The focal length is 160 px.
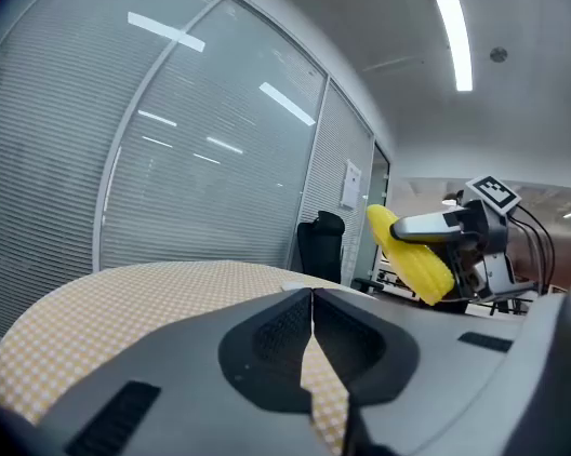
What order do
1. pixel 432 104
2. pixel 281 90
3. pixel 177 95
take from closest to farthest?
pixel 177 95
pixel 281 90
pixel 432 104

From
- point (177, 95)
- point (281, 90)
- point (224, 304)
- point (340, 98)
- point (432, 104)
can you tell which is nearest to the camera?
point (224, 304)

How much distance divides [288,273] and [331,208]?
2.808 ft

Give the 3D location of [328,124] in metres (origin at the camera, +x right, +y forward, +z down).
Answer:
(0.358, 1.224, -0.899)

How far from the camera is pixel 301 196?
3.840 feet

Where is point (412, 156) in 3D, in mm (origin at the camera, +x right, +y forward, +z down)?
(2225, 2206, -1242)

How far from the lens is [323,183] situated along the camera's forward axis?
4.300 ft

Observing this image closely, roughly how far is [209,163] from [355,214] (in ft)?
5.067

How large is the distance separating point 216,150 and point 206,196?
235 mm

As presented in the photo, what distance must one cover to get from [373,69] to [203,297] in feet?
9.211

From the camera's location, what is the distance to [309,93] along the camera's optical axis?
3.401 ft

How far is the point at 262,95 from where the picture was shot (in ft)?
2.690

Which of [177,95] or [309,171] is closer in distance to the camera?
[177,95]

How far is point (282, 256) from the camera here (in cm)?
117.0

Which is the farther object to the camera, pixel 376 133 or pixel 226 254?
pixel 376 133

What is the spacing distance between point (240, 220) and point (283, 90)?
36.32 inches

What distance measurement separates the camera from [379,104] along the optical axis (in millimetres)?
1828

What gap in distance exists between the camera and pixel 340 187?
4.838ft

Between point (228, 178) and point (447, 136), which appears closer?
point (228, 178)

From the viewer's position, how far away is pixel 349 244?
5.820ft

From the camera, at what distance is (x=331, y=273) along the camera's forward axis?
4.073ft

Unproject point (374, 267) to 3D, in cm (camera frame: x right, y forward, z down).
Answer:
(149.1, 251.9, 70.1)

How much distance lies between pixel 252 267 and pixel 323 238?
61.9cm
